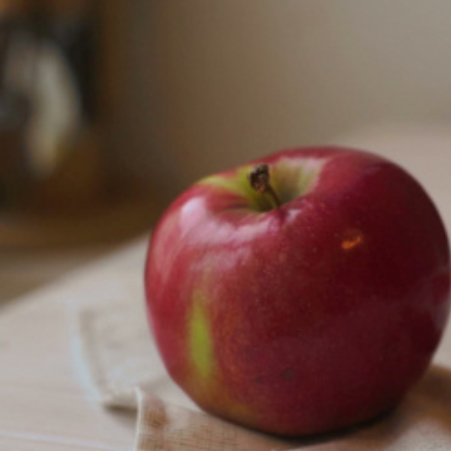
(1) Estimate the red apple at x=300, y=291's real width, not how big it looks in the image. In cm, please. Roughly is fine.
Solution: About 8 cm.
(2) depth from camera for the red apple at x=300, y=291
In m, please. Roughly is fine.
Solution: About 0.39 m.
